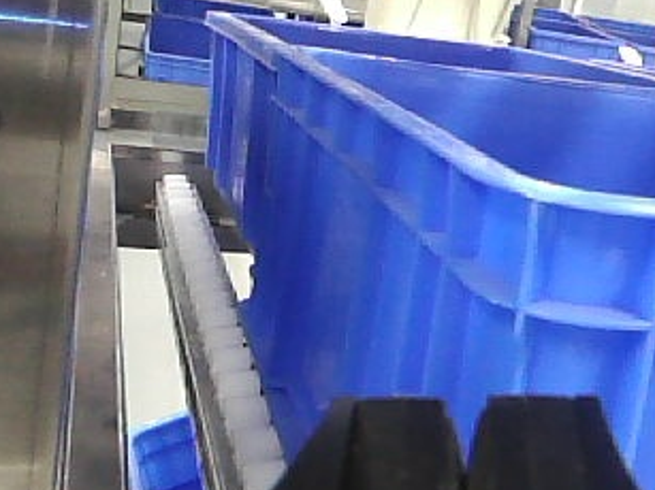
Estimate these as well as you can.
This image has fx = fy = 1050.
[request] how much farther is the point at 56,488 compared to the point at 5,13
Round it. Reply in plain English.
[reply] 2 inches more distance.
[request] how much farther is the point at 378,263 compared to the point at 626,241
Round it. Reply in plain English.
[reply] 4 inches more distance.
[request] how much farther is the point at 602,158 compared to the point at 65,150
Round it. Reply in plain English.
[reply] 17 inches more distance.
[request] In three-dimensional space, how far apart are the point at 455,199 and the point at 56,488? Round it. Reply in plain English.
[reply] They're about 5 inches apart.
[request] What's the z-distance of the point at 455,199 from the camera? Round it. Reply in plain English.
[reply] 11 inches.
[request] Work out how far the point at 626,241 is from the point at 65,150. Round it. Reply in plain English.
[reply] Looks like 5 inches.
[request] How far are the point at 5,13 and the point at 602,158 from each other? Round it. Reply in plain English.
[reply] It's about 20 inches.
